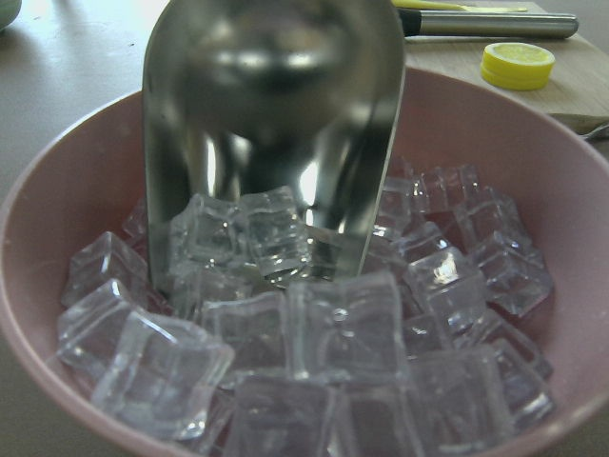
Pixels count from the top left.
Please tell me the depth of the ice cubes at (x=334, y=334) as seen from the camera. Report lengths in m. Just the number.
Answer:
0.125
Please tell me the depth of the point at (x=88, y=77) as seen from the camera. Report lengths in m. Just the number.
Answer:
0.440
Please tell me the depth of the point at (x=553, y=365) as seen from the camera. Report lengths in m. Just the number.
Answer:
0.146
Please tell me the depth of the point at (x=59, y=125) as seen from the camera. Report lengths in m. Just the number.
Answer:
0.370
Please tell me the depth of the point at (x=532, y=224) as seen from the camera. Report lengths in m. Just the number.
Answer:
0.187
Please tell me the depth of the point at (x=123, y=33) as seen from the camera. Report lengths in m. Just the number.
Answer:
0.540
